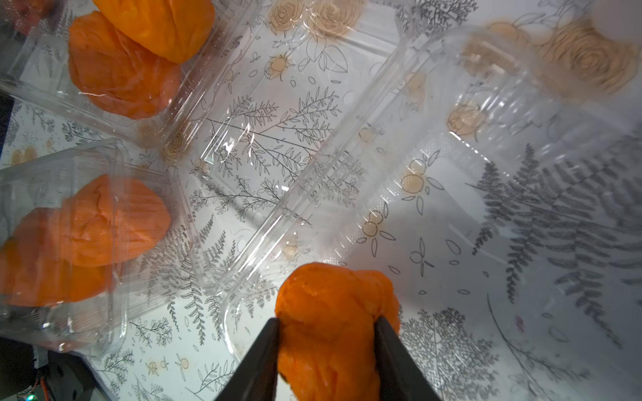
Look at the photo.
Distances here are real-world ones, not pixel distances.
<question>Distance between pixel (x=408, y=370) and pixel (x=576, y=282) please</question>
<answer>112 mm</answer>
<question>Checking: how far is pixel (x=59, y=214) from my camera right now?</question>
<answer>162 mm</answer>
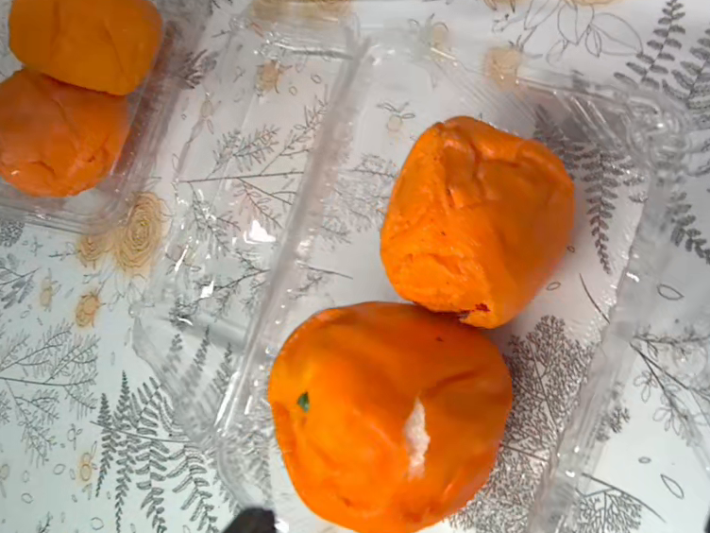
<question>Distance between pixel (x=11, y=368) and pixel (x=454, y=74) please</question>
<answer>342 mm</answer>
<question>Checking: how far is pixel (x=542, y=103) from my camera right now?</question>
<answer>247 mm</answer>
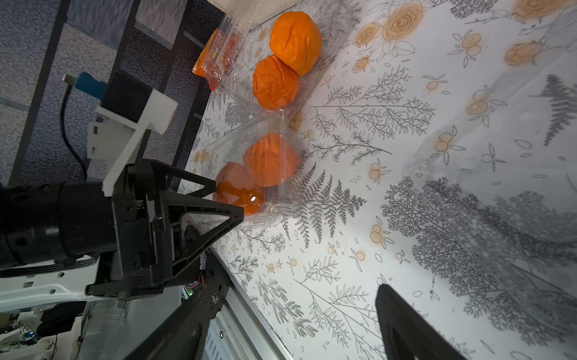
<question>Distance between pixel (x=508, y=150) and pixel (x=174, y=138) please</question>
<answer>662 mm</answer>
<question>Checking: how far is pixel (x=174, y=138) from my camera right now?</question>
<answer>577 mm</answer>
